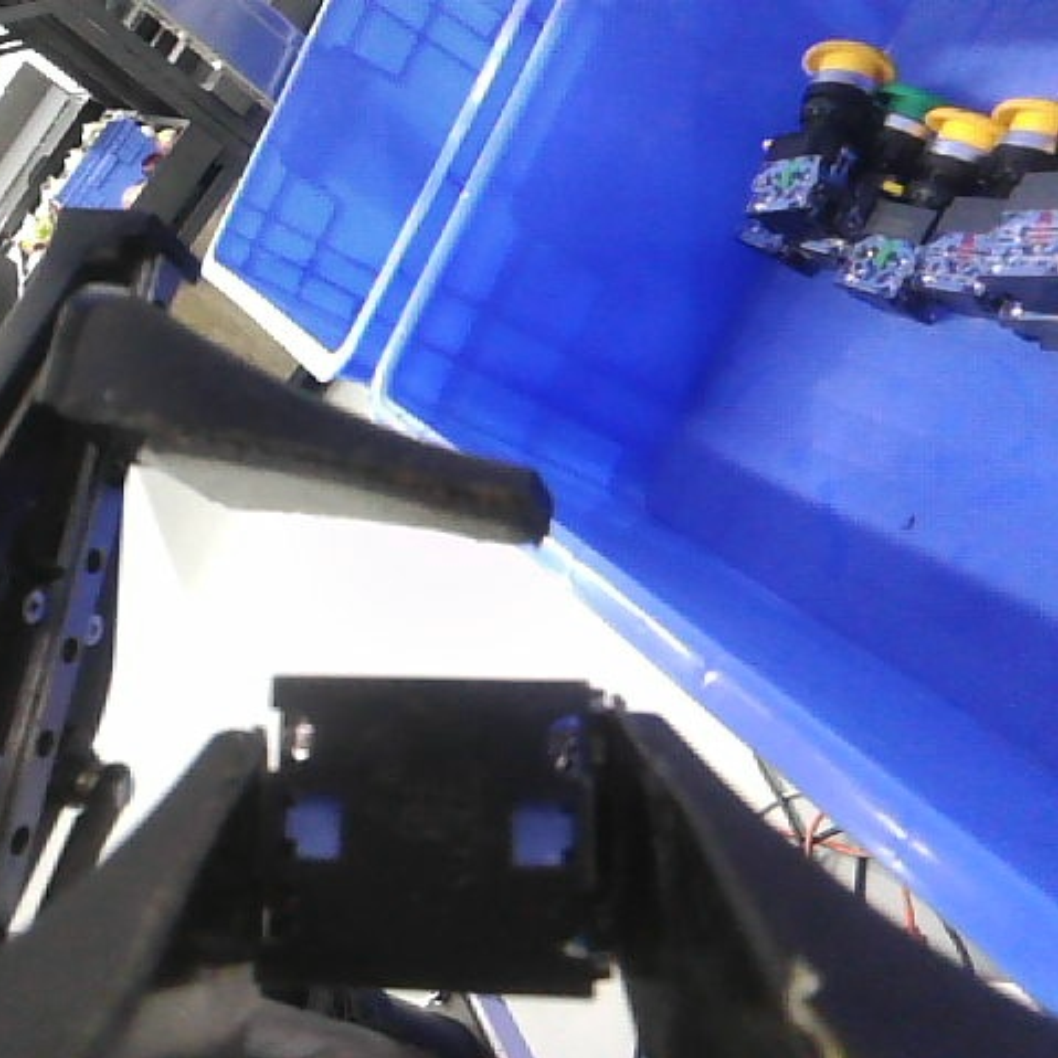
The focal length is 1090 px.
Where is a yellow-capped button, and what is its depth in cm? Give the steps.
Position in the image: (858, 56)
Edges: (805, 53), (895, 67)
Size in the image = sqrt((895 - 805)**2 + (67 - 53)**2) = 91 px
Real size ~ 3.7 cm
Distance from the camera = focal length * real size / size in the image = 1090 * 3.7 / 91 = 44.3 cm
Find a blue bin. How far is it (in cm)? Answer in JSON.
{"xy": [849, 513], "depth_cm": 45.1}
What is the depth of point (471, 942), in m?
0.099
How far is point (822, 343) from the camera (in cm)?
49.7
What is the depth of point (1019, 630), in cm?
37.4
